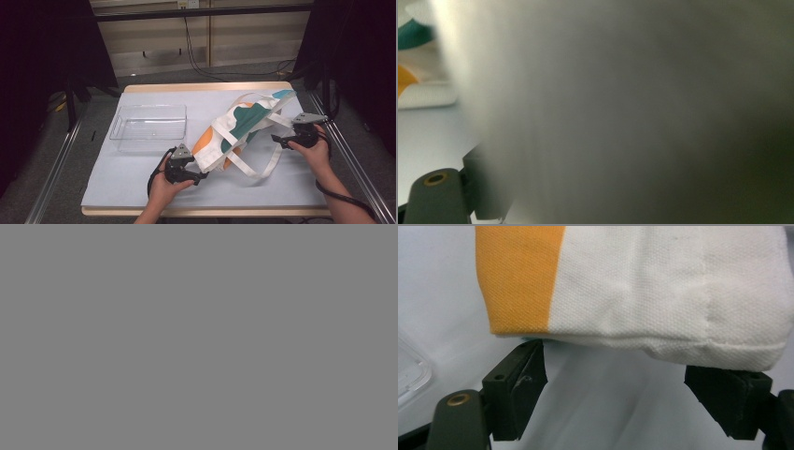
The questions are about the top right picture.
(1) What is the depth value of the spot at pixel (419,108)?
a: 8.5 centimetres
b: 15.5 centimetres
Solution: b: 15.5 centimetres
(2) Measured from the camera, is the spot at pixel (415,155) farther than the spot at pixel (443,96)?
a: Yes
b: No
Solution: b: No
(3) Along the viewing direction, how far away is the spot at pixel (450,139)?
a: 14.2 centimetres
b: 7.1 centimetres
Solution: a: 14.2 centimetres
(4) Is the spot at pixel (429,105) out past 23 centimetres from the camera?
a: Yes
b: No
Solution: b: No
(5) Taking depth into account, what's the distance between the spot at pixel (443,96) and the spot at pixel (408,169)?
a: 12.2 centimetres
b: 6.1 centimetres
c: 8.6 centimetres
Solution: b: 6.1 centimetres
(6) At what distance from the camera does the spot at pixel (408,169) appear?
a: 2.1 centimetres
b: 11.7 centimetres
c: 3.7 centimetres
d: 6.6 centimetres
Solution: b: 11.7 centimetres
